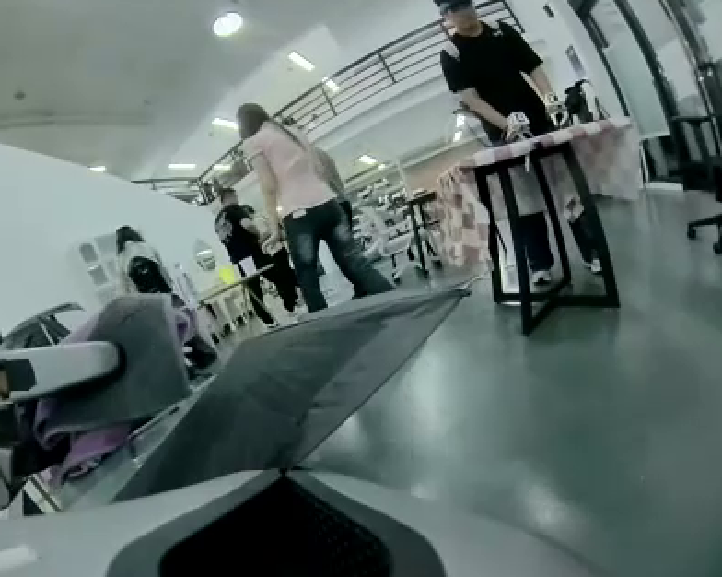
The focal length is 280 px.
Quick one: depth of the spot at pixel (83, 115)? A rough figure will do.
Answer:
I'd estimate 385 cm.
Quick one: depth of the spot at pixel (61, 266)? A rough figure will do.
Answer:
I'd estimate 193 cm.
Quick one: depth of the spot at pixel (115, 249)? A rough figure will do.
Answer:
I'd estimate 251 cm.
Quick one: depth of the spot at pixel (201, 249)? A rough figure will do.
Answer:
I'd estimate 402 cm.
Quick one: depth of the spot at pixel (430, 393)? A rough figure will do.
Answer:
I'd estimate 108 cm.
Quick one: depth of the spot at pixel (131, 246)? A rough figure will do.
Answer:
I'd estimate 192 cm.
